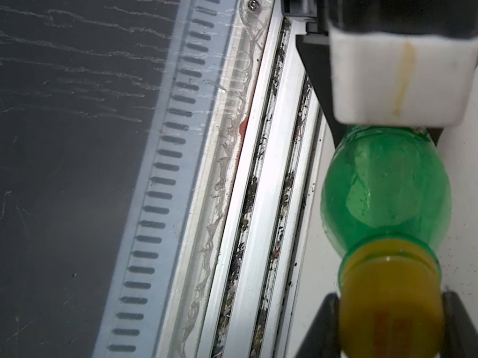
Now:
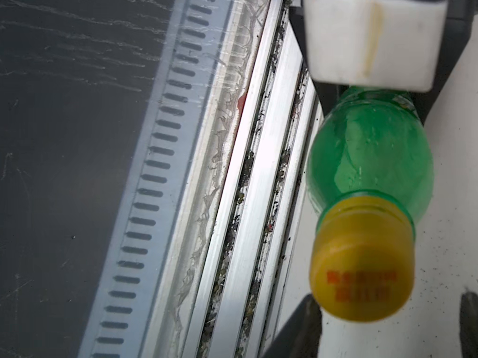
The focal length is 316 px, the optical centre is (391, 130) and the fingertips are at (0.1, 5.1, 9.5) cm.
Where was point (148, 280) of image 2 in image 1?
[151, 315]
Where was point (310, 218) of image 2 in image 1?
[323, 251]
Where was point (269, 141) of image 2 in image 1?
[272, 165]
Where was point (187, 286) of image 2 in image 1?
[192, 320]
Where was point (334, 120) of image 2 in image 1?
[347, 152]
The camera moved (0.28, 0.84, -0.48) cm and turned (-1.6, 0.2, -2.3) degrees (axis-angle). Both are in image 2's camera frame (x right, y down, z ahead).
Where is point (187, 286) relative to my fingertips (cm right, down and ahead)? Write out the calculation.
Same point in image 1: (192, 320)
Lens distortion: small, but non-square pixels can throw off triangulation
Depth by eye ≈ 26.8 cm
Right of the camera ≈ -17.3 cm
Down from the camera ≈ 12.4 cm
Offset = (right, down, depth) - fingertips = (-17.3, 12.4, 26.8) - (0.1, 5.1, 9.5) = (-17.4, 7.3, 17.3) cm
Between the fingers? no
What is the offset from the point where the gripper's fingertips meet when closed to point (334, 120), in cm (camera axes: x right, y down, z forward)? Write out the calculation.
Same point in image 1: (347, 152)
Lens distortion: small, but non-square pixels can throw off triangulation
Depth by eye ≈ 12.5 cm
Right of the camera = (x - centre x) · depth / focal length = (334 - 391) · 12.5 / 316 = -2.3 cm
Down from the camera = (y - centre y) · depth / focal length = (120 - 130) · 12.5 / 316 = -0.4 cm
Offset = (right, down, depth) - fingertips = (-2.3, -0.4, 12.5) - (0.1, 5.1, 9.5) = (-2.4, -5.5, 3.0) cm
Between the fingers? no
